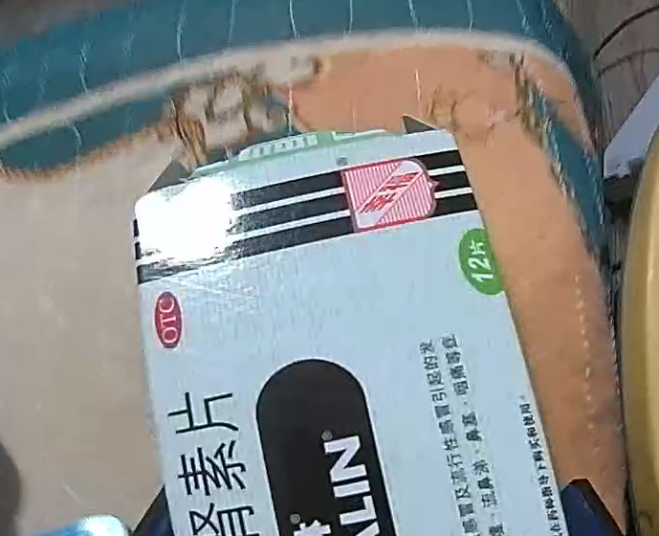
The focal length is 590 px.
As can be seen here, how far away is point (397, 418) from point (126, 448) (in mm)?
92

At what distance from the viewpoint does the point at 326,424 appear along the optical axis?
9.9 cm

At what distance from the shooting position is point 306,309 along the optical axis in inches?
4.22

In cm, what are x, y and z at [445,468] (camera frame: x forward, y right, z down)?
(9.4, 1.9, 3.4)

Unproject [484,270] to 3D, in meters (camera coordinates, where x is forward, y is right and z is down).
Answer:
(0.107, 0.029, 0.000)

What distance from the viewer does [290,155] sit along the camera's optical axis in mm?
121

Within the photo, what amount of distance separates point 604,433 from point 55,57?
0.728 ft

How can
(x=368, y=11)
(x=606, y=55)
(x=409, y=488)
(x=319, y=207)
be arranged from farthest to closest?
(x=606, y=55), (x=368, y=11), (x=319, y=207), (x=409, y=488)

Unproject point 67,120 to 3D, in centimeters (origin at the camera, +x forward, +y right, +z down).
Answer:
(19.0, -9.3, -5.4)

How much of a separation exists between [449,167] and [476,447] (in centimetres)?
5.5

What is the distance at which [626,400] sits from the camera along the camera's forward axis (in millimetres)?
108

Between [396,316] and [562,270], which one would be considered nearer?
[396,316]

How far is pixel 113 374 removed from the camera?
0.161 m

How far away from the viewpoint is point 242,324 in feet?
0.353

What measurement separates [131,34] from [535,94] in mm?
138

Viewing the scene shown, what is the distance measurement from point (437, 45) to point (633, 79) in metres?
0.350

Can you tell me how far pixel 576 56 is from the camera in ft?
0.648

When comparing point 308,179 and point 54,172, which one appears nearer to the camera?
point 308,179

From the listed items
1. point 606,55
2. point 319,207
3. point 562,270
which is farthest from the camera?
point 606,55

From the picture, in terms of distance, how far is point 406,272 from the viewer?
0.108 metres

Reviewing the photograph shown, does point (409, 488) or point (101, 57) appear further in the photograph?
point (101, 57)

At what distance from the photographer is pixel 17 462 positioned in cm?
16.1
